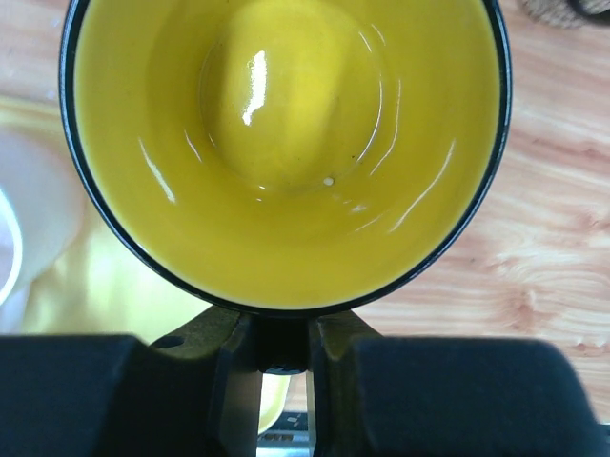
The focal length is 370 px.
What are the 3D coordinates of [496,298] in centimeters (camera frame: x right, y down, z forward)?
(16.8, 6.3, 31.8)

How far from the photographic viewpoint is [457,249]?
0.982ft

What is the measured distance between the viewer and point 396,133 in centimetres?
11.9

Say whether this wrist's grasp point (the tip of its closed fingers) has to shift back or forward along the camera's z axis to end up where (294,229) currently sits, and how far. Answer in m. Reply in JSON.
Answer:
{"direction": "back", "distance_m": 0.034}

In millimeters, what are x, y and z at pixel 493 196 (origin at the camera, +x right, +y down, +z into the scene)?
(153, -23, 295)

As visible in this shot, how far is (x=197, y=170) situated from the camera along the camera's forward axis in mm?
117

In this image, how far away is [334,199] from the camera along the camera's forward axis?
12.7cm

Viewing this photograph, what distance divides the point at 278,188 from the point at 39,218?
0.374 feet

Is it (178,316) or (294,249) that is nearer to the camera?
(294,249)

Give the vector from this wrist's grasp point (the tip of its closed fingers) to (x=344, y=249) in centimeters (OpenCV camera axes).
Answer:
(1.8, -1.3, -4.7)

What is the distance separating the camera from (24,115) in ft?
0.711

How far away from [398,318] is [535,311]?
0.134 meters

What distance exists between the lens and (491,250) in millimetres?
306

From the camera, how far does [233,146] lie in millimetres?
139

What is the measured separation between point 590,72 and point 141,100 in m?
0.338

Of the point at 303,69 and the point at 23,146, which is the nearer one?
the point at 303,69

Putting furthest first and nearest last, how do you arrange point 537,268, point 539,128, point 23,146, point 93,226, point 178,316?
1. point 537,268
2. point 539,128
3. point 178,316
4. point 93,226
5. point 23,146

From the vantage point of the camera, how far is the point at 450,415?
0.029m

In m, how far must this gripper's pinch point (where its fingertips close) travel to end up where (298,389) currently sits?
0.191

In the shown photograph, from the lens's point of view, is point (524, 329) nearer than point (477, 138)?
No

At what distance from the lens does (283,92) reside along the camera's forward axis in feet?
0.457

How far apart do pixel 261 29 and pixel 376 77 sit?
0.145 feet

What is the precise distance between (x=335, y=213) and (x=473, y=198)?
0.046 metres

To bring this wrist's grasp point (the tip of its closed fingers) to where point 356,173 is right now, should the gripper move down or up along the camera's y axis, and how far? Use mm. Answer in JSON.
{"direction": "up", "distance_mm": 38}

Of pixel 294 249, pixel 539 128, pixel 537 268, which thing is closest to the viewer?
pixel 294 249

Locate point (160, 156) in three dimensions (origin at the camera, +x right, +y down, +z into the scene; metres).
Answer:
(-0.039, -0.019, 0.102)

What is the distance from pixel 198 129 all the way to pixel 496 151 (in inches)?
3.72
